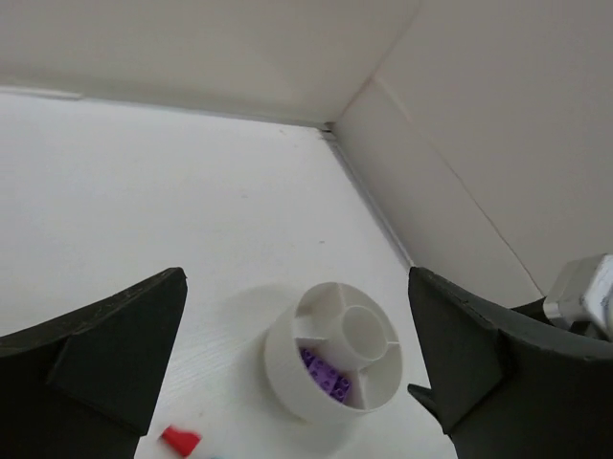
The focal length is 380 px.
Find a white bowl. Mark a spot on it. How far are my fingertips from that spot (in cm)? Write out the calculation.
Where the fingertips would meet: pixel (294, 275), depth ≈ 14.9 cm
White bowl: pixel (335, 320), depth ≈ 39.4 cm
Forward = object depth - fingertip depth = 39.4 - 14.9 = 24.5 cm
Right of the fingertips ≈ 3.4 cm
Down from the fingertips ≈ 7.4 cm
Distance = √(forward² + right² + down²) = √(24.5² + 3.4² + 7.4²) = 25.8 cm
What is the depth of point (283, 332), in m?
0.40
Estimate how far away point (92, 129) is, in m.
0.51
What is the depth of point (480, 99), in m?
0.66
